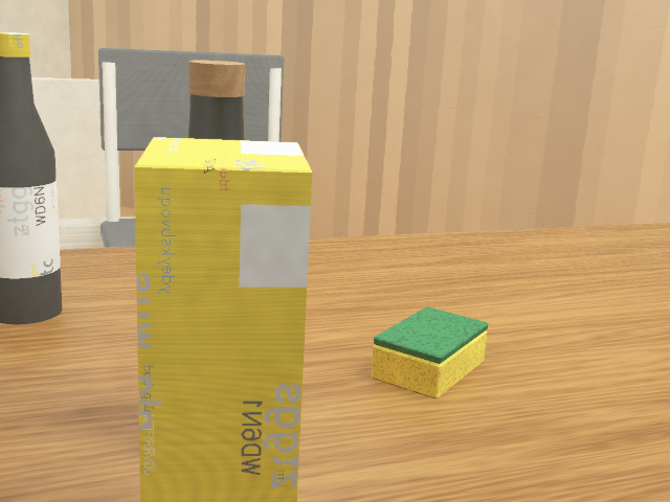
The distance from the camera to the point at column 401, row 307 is 743 mm.
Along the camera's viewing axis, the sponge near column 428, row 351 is 563 mm out.
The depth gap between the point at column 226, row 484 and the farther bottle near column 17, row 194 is 292 mm.
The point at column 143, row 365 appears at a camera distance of 317 mm.
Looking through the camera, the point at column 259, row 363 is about 322 mm away.
